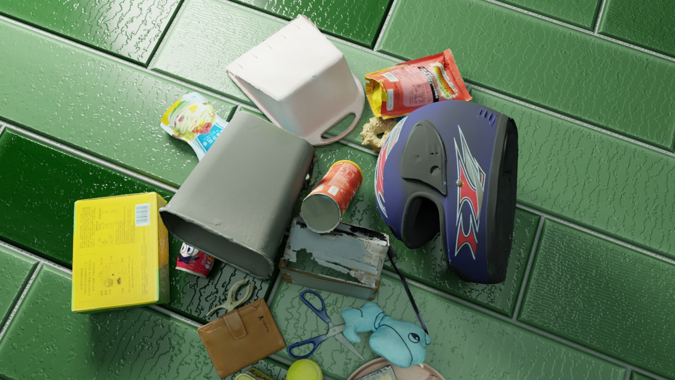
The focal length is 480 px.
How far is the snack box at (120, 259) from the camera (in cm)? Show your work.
Edges: (120, 195), (120, 307)
Real span ≈ 21.2 cm
Span in the image = 307 − 195 = 112 px
Distance = focal length × real span ÷ span in the image = 480 × 21.2 ÷ 112 = 90.9 cm
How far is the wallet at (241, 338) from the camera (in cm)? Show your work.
Edges: (208, 354), (275, 321)
Real span ≈ 13.5 cm
Span in the image = √((275 − 208)² + (354 − 321)²) = 75 px
Distance = focal length × real span ÷ span in the image = 480 × 13.5 ÷ 75 = 86.4 cm
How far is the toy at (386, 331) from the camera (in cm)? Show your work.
Edges: (341, 312), (426, 356)
Real span ≈ 17.1 cm
Span in the image = √((426 − 341)² + (356 − 312)²) = 96 px
Distance = focal length × real span ÷ span in the image = 480 × 17.1 ÷ 96 = 85.5 cm
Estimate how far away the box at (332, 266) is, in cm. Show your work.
Edges: (286, 244), (382, 267)
Real span ≈ 18.0 cm
Span in the image = √((382 − 286)² + (267 − 244)²) = 99 px
Distance = focal length × real span ÷ span in the image = 480 × 18.0 ÷ 99 = 87.3 cm
